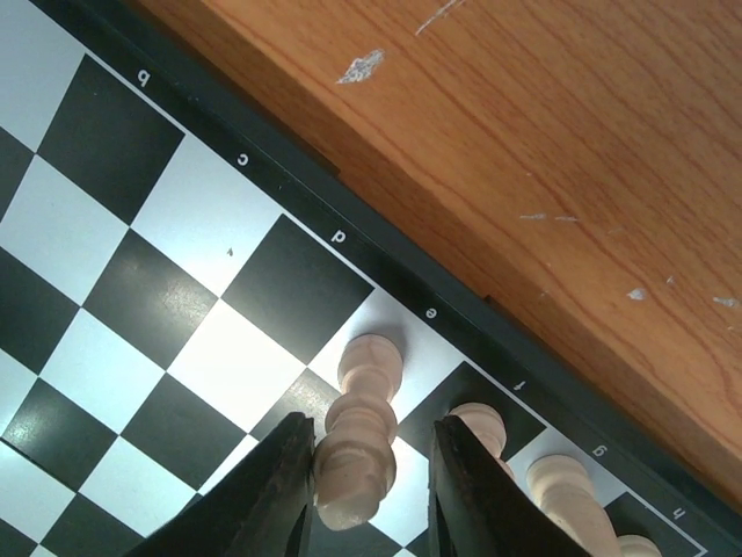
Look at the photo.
(1) From the TCP, which is closer: the board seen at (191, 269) or the pawn seen at (354, 458)? Answer in a sentence.
Solution: The pawn, it's closer.
